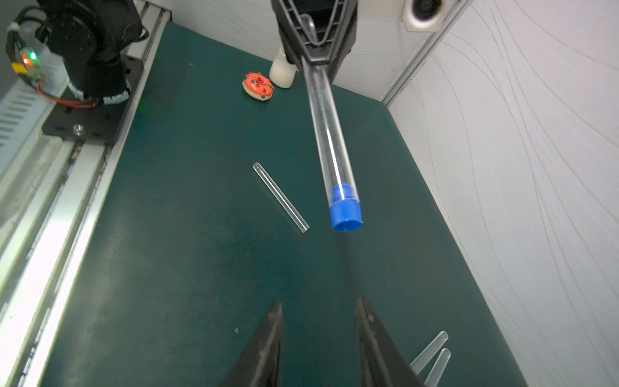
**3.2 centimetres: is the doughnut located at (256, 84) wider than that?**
Yes.

